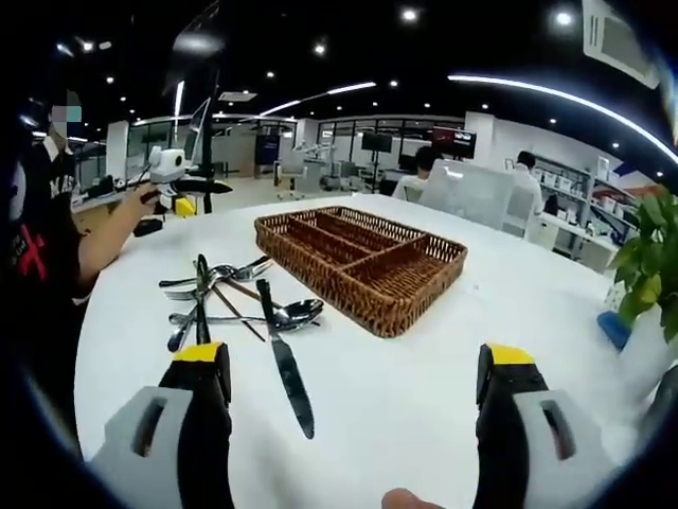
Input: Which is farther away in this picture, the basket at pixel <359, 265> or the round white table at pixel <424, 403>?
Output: basket
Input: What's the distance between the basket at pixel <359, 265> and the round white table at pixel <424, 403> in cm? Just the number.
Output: 19.2
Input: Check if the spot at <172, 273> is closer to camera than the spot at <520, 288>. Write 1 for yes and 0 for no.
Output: 1
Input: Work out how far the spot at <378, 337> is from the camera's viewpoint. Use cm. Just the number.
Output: 24.1
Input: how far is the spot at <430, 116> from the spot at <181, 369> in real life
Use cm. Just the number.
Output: 589.2
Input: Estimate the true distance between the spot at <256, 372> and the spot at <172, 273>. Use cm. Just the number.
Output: 26.1
